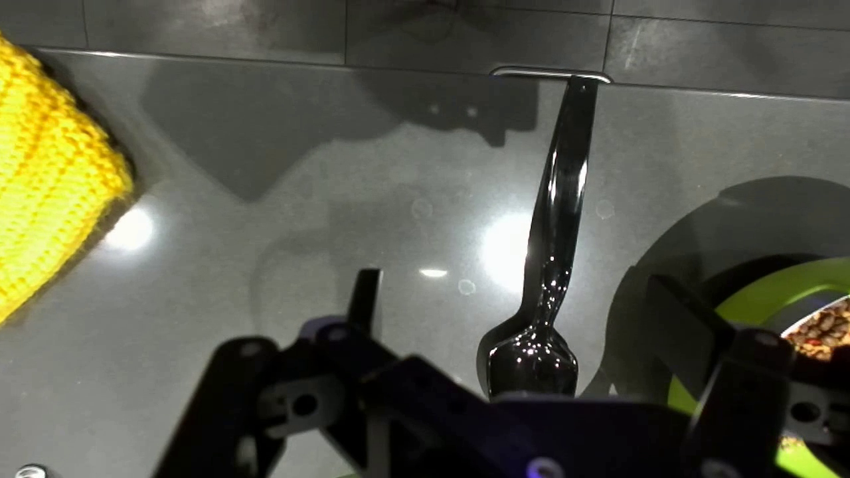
How wide is the spoon handle at pixel (553, 236), so I know how far to open the claw, in m? Answer: 0.026
What's the physical length of the spoon handle at pixel (553, 236), in m? Answer: 0.151
Estimate depth: the yellow knitted cloth at pixel (63, 170). In m, please. Answer: 0.268
How far is the spoon handle at pixel (553, 236) from where the picture was taken, in m? Answer: 0.296
